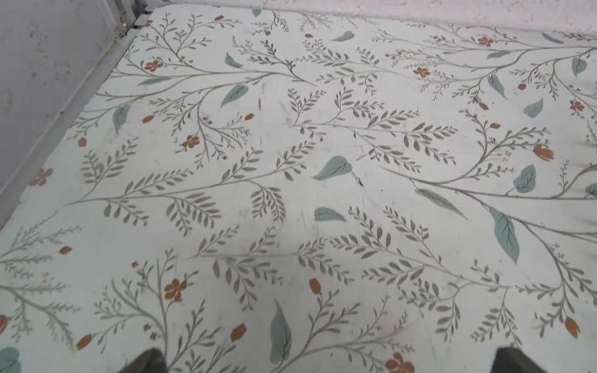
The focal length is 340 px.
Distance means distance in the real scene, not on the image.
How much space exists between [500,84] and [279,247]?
25.5cm

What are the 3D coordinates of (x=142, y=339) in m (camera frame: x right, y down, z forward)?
(-0.085, 0.080, 0.209)

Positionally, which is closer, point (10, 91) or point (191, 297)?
point (191, 297)

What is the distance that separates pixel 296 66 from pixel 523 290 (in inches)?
10.20

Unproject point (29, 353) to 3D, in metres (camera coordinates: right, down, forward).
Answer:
(-0.145, 0.085, 0.210)

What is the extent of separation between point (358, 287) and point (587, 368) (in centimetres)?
13.4

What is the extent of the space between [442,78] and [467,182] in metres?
0.117

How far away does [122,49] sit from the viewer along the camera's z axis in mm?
373

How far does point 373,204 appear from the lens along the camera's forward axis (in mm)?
246

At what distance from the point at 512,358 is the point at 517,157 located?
0.226 meters

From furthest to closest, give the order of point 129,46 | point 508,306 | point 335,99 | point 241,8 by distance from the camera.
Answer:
1. point 241,8
2. point 129,46
3. point 335,99
4. point 508,306

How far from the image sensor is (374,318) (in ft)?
0.670

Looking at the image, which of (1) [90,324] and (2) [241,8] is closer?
(1) [90,324]

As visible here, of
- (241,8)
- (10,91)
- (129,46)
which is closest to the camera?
(10,91)

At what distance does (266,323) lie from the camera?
208 millimetres

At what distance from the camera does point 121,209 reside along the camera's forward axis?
258 mm

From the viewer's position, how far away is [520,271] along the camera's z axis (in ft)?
0.693

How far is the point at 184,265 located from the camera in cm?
23.1

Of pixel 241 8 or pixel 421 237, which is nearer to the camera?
pixel 421 237

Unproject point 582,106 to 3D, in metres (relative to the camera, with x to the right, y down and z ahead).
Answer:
(0.262, -0.069, 0.288)

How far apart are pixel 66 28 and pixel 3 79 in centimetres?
9.2

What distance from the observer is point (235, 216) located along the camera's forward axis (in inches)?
9.78

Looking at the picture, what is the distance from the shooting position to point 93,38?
16.42 inches
